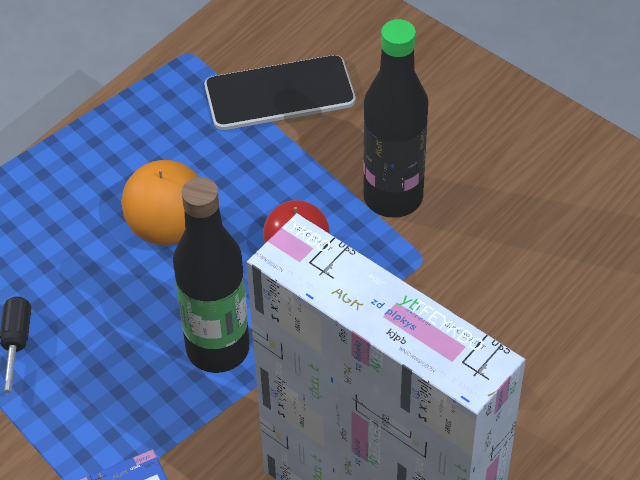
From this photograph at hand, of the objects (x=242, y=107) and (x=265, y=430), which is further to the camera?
(x=242, y=107)

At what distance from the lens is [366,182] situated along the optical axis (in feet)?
5.345

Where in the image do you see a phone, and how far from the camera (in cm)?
[279, 92], 173.7 cm

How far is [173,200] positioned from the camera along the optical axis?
1574 mm

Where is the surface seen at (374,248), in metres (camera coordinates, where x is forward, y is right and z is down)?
(1.623, 0.053, 0.008)

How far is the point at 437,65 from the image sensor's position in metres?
1.768

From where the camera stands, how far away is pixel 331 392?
1276mm

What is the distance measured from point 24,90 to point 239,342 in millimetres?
1553

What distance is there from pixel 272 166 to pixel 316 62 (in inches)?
5.62

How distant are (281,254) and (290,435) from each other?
21.7cm

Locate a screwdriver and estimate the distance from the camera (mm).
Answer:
[14,332], 1540 mm

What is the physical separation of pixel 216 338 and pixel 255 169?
0.251 m

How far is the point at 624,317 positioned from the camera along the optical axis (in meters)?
1.570

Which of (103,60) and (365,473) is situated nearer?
(365,473)

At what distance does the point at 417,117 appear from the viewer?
1.538 meters

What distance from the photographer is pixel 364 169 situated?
1.621m

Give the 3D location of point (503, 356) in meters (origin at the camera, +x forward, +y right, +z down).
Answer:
(1.172, 0.129, 0.082)

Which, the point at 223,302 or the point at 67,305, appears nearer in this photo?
the point at 223,302

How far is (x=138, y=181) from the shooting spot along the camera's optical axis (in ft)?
5.202
